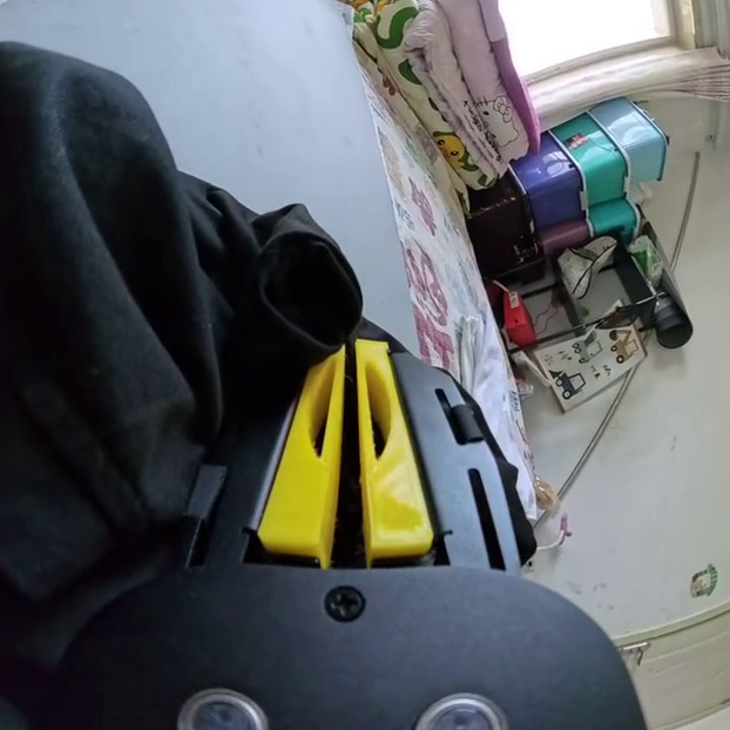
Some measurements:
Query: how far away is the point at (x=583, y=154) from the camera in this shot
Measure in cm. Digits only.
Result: 153.5
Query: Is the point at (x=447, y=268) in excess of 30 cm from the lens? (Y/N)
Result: Y.
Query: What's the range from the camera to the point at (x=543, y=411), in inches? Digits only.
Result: 87.7
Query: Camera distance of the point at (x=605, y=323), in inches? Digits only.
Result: 76.0
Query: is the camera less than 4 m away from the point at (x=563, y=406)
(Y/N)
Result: Y.
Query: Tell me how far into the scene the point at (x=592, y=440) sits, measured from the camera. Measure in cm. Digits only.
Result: 197.2
